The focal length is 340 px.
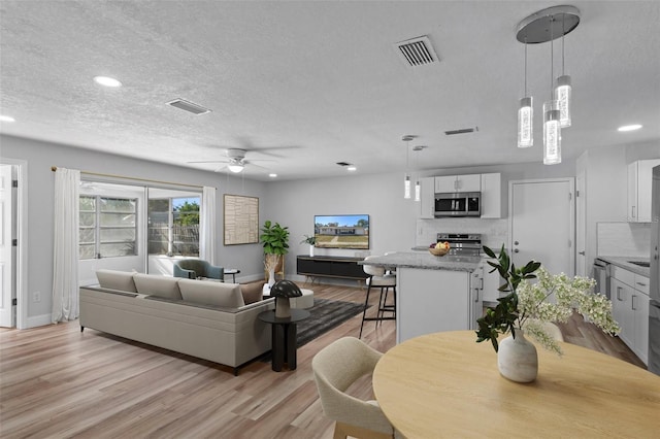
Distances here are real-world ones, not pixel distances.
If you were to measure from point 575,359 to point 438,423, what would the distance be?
3.00 ft

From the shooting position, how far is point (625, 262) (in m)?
4.09

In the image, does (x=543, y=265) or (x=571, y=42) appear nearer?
(x=571, y=42)

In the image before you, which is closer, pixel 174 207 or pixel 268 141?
pixel 268 141

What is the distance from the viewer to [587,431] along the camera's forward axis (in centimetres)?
101

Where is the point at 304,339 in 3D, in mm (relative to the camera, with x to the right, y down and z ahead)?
(-302, 1435, 4105)

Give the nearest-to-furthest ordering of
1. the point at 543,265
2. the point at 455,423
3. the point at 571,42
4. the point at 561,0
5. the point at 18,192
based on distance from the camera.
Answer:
the point at 455,423 → the point at 561,0 → the point at 571,42 → the point at 18,192 → the point at 543,265

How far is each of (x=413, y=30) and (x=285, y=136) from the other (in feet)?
8.36

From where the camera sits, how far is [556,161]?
4.83 ft

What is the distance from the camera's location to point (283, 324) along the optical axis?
3.15 m

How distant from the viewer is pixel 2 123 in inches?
146

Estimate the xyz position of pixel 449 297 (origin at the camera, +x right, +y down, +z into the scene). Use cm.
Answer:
(111, 73, 320)

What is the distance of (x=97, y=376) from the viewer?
3.08m

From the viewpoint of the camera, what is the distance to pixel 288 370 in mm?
3252

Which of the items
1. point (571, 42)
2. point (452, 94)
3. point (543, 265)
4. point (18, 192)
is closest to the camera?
point (571, 42)

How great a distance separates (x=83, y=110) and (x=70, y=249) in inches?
98.0

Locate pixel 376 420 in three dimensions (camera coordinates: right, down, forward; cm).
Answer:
(20, 85, 144)

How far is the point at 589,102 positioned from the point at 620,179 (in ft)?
7.71

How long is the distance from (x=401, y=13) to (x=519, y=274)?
1.37 meters

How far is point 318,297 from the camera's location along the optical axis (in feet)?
21.1

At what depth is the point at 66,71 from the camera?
2.44m

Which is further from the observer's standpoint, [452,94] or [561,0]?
[452,94]

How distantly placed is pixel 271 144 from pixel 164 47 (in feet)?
8.41
